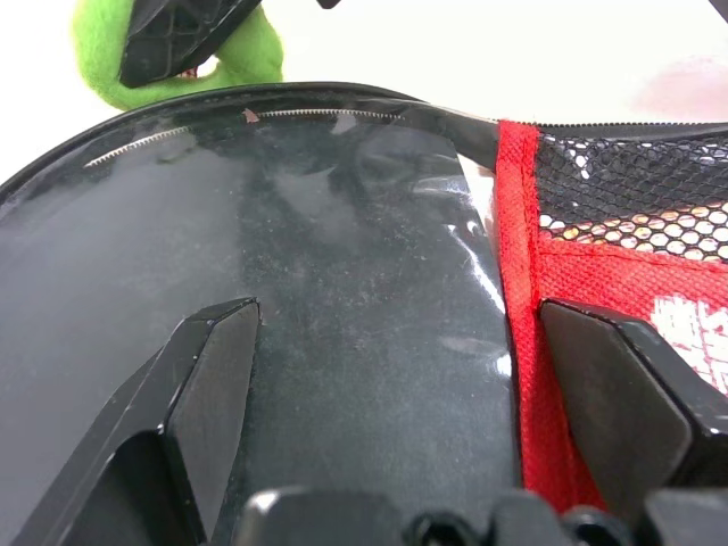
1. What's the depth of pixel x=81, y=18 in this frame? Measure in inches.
I'd estimate 5.2 inches.
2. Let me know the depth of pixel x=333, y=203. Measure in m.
Estimated at 0.136 metres.
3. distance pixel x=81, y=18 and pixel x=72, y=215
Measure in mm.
~59 millimetres
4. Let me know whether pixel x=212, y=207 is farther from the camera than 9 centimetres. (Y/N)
Y.
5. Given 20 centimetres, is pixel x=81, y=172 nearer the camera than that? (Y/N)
Y.
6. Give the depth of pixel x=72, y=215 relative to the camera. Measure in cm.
It's roughly 14.5 centimetres from the lens.
